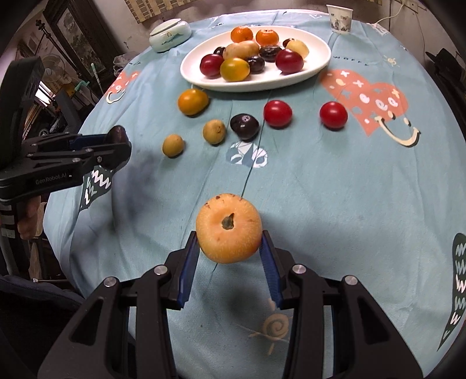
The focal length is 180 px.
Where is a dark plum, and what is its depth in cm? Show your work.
Position in the image: (244, 125)
Opposite edges: (235, 134), (255, 117)
Apparent size = sqrt((255 - 235)^2 + (134 - 117)^2) = 26 px
True size ≈ 2.8 cm
Distance from the camera = focal length * true size / apparent size = 180 * 2.8 / 26 = 19.4 cm
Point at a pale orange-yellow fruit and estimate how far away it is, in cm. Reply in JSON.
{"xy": [229, 227], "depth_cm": 10.6}
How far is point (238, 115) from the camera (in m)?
0.186
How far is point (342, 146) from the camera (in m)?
0.161
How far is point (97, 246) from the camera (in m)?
0.188
